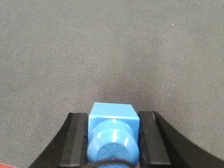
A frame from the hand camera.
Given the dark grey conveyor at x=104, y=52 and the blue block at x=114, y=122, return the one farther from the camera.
The dark grey conveyor.
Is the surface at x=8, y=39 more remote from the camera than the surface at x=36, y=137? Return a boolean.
True
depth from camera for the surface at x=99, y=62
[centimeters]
30.1 centimetres.
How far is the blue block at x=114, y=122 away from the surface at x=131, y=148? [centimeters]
1.6 centimetres.
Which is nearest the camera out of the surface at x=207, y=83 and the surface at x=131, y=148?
The surface at x=131, y=148.
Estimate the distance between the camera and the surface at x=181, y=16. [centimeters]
33.5 centimetres.
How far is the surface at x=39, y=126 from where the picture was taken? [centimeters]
26.3 centimetres.
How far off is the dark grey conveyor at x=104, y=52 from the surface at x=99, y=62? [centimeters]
2.1 centimetres.
